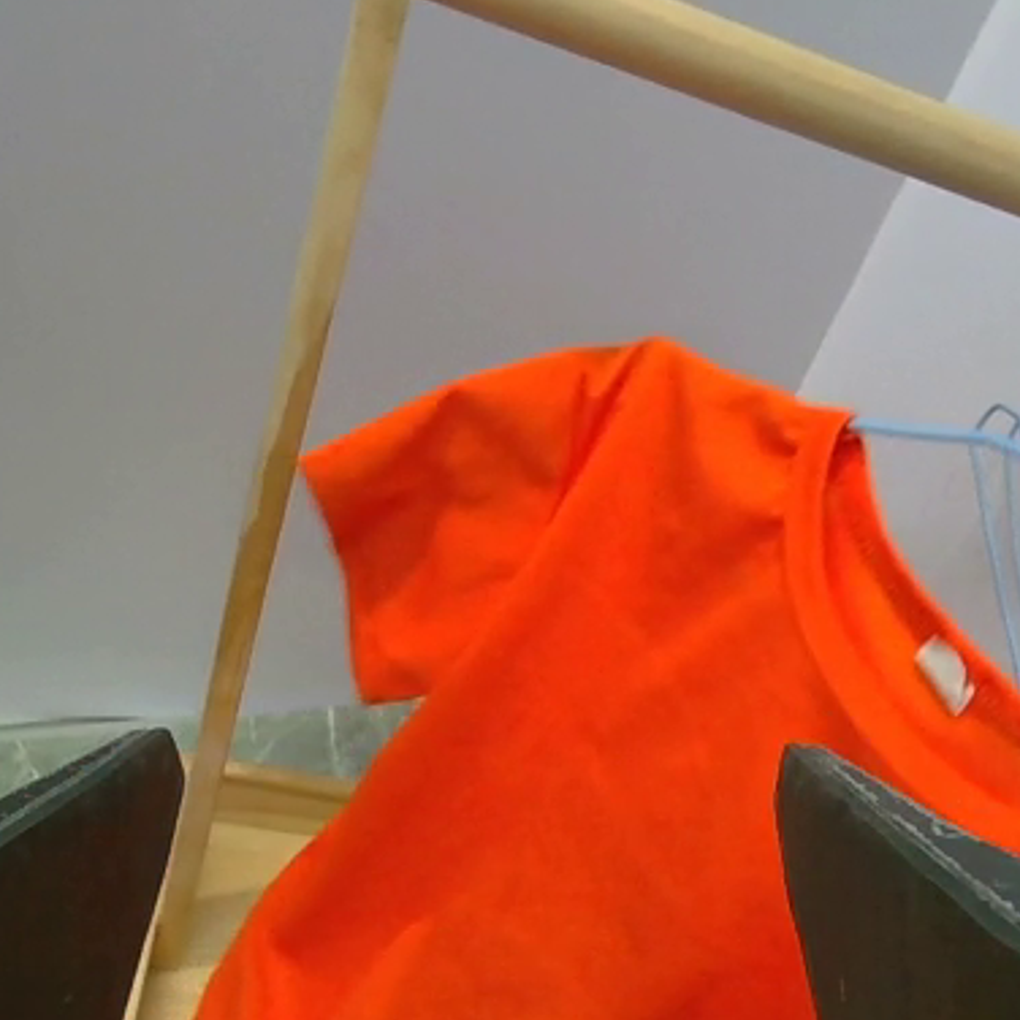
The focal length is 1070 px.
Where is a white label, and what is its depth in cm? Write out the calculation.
Pixel: (942, 668)
Endpoints: (923, 643), (968, 701)
Size in the image = sqrt((968 - 923)^2 + (701 - 643)^2) = 73 px
True size ≈ 2.4 cm
Distance from the camera = focal length * true size / size in the image = 1070 * 2.4 / 73 = 35.2 cm
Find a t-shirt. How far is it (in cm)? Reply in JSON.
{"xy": [598, 576], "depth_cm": 42.8}
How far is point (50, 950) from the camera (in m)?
0.109
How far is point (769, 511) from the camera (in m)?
0.387
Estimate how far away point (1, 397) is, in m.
0.636
